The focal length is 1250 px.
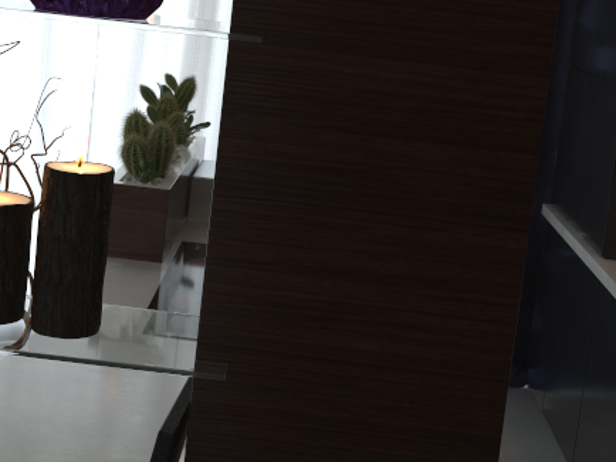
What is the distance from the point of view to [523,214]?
42.8 inches

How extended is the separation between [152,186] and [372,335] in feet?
7.67

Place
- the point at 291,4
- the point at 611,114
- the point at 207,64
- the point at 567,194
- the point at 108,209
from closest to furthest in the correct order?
the point at 291,4
the point at 108,209
the point at 611,114
the point at 567,194
the point at 207,64

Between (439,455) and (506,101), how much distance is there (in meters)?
0.32

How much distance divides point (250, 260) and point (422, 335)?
163 millimetres

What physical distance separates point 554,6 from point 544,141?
13.4 ft

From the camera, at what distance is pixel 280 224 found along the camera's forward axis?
1092 mm

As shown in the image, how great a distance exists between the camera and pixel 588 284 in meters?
4.28

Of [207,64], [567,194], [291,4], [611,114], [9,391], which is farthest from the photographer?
[207,64]

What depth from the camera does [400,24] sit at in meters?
1.05

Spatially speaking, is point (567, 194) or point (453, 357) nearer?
point (453, 357)

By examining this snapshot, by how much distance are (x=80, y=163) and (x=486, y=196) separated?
362 millimetres

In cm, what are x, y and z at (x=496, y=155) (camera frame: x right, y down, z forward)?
(16, -7, 108)

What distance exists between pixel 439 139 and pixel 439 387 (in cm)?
22

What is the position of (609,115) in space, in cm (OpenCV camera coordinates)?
(100, -39, 418)

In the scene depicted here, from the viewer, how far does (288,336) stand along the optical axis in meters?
1.11

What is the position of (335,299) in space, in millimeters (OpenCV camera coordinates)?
(24, 59, 1104)

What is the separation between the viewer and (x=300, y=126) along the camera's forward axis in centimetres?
107

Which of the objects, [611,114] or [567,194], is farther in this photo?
[567,194]

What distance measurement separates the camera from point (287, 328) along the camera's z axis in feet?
3.64

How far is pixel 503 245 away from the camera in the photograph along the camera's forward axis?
1092mm

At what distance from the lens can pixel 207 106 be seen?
5.11m

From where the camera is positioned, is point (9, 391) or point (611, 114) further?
point (611, 114)
